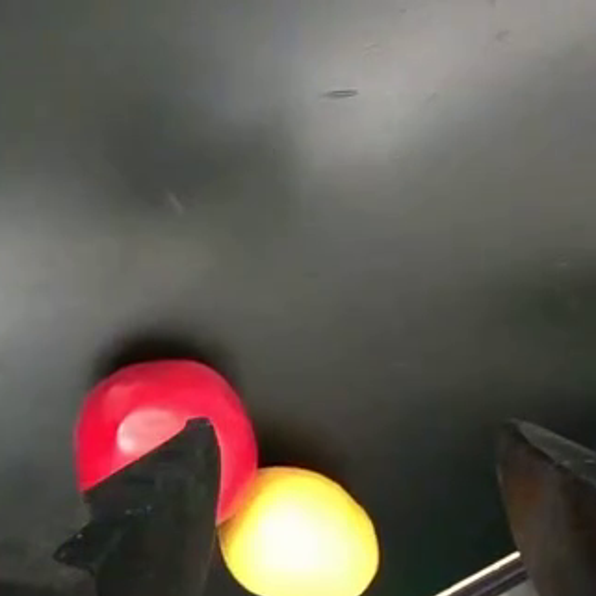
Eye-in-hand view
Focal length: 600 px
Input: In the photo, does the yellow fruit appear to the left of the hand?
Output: Yep
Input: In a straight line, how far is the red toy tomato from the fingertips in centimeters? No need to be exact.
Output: 12 cm
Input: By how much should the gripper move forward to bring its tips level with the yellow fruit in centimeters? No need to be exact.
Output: 11 cm
